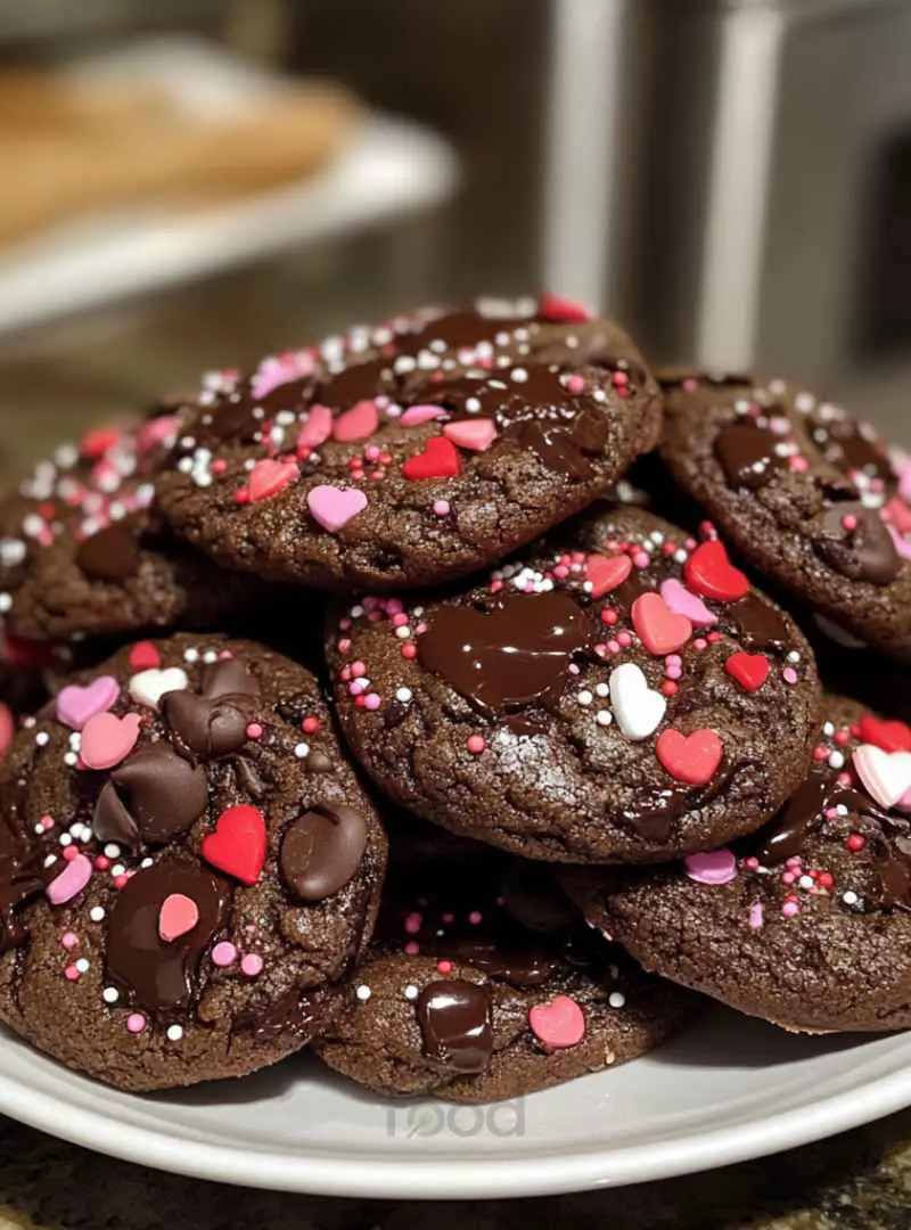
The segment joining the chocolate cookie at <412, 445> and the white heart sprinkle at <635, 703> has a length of 2in.
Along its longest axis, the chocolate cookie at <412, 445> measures 3in.
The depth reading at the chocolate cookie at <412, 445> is 12in.
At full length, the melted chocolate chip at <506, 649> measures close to 1in.
